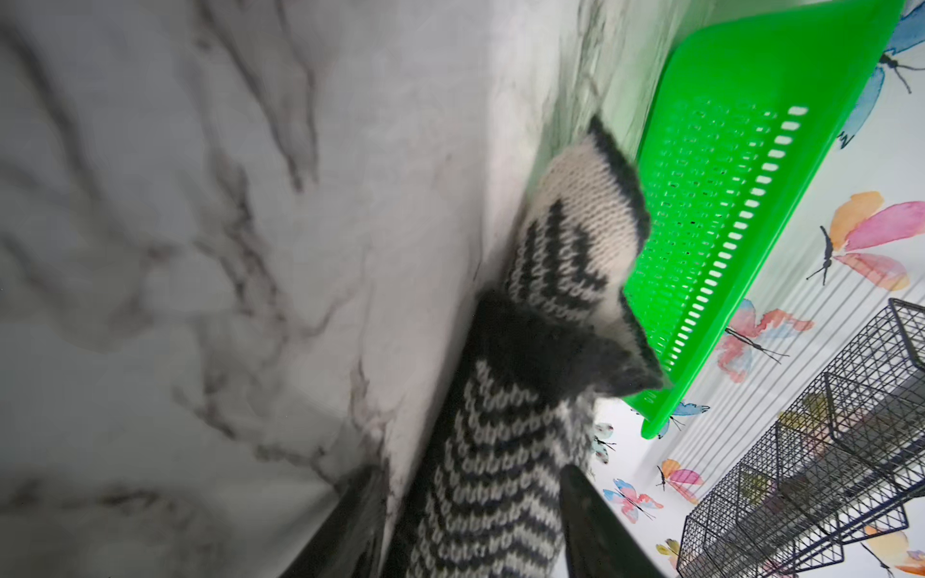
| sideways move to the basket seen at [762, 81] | Right 0.171m. |
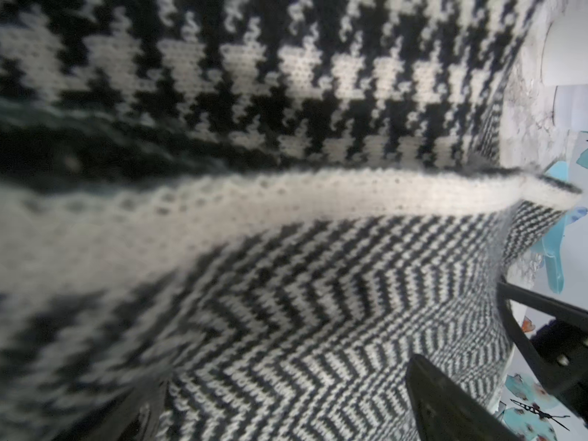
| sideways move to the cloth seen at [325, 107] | Right 0.016m. |
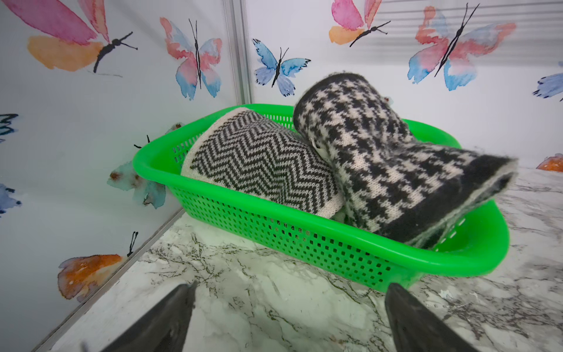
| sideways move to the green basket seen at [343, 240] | Right 0.043m. |
